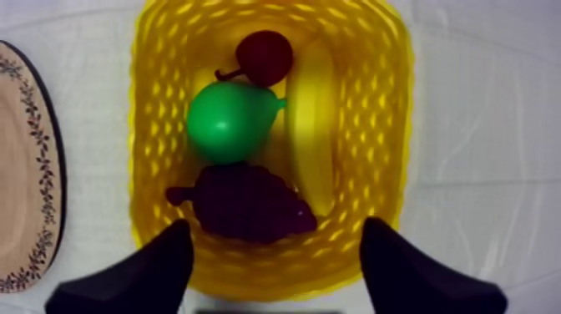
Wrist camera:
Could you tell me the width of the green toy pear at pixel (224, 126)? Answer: ~62 mm
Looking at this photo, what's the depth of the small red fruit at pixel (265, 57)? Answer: ~237 mm
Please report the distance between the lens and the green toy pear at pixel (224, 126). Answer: ~224 mm
